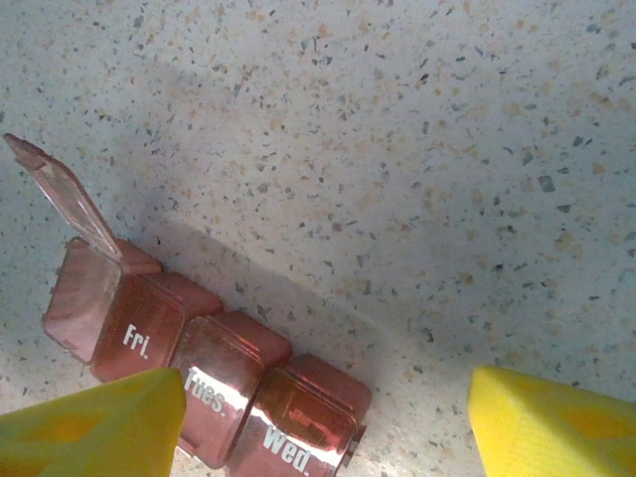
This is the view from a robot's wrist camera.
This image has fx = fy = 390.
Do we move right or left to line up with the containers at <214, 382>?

left

